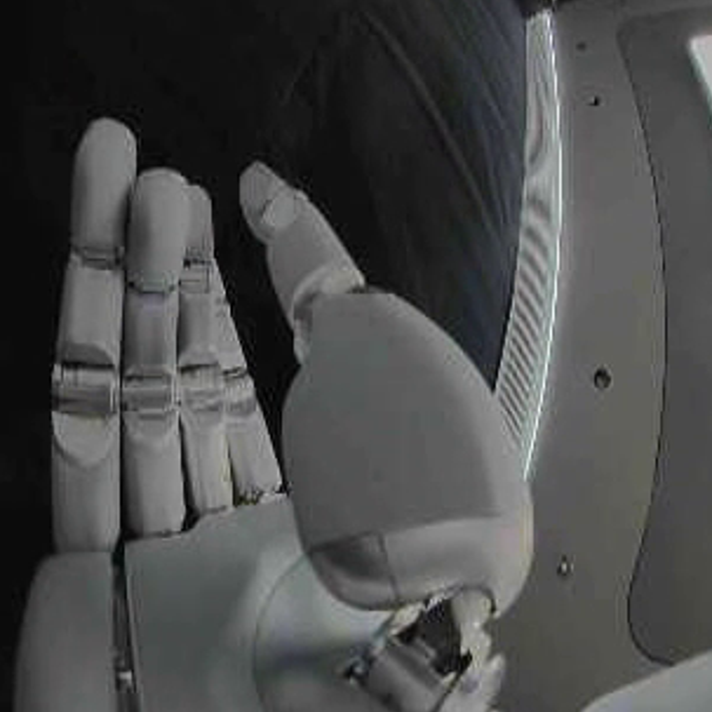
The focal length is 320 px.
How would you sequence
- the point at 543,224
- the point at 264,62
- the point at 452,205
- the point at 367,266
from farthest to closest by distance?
the point at 543,224 → the point at 452,205 → the point at 367,266 → the point at 264,62

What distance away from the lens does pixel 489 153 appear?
138.4 centimetres

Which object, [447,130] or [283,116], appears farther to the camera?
[447,130]

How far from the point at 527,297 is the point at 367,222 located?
1181 mm

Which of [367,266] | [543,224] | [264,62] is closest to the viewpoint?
[264,62]

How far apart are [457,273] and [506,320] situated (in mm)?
621

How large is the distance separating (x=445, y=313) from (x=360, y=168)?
21.51 inches

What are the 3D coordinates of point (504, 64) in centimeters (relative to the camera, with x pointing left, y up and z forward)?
(-102.3, 141.0, 158.5)

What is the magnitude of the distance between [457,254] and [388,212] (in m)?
0.425

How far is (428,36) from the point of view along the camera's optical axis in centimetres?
96.7

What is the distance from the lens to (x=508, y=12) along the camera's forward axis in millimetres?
1755

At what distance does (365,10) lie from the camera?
2.363 feet

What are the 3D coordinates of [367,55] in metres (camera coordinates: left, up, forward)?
(-0.067, 0.680, 0.746)

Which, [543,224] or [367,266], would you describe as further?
[543,224]

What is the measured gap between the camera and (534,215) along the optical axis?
167.7 centimetres

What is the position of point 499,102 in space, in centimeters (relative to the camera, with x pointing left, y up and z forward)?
(-86.9, 109.8, 149.4)

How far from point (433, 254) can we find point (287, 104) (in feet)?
2.098

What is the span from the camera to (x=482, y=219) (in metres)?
1.333

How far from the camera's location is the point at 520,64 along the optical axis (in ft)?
6.099

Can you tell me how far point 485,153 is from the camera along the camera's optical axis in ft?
4.410

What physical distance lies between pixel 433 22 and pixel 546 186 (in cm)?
109.4

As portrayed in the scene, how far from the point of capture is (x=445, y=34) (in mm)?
1056

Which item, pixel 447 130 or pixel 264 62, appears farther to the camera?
pixel 447 130
